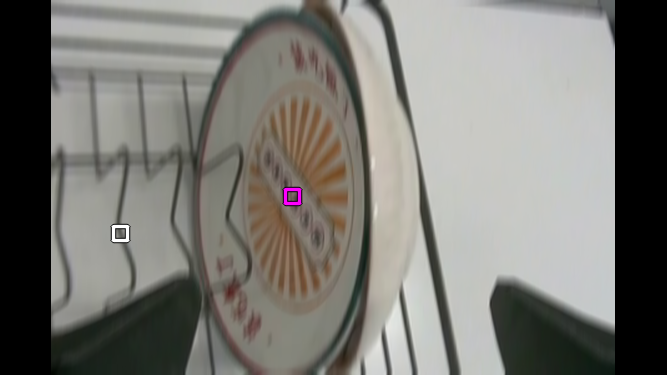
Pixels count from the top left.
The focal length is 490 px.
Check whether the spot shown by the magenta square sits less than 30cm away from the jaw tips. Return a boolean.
true
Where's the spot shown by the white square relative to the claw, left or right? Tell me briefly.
Easy: left.
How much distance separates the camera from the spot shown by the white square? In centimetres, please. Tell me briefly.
Close to 33.7cm.
